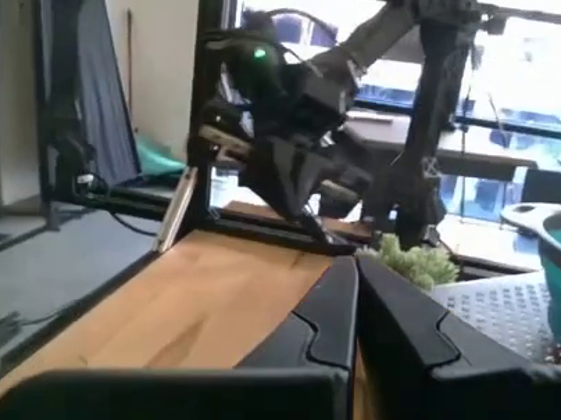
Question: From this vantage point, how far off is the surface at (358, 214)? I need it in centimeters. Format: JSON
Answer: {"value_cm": 101.6}

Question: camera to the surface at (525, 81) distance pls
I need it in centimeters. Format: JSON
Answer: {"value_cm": 326.8}

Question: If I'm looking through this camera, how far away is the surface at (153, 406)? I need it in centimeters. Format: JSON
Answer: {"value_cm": 3.5}

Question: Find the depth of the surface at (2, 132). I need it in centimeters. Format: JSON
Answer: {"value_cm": 278.5}

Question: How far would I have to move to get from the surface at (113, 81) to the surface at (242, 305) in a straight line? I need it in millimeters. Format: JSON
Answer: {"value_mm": 3077}

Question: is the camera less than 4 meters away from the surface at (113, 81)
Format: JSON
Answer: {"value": true}

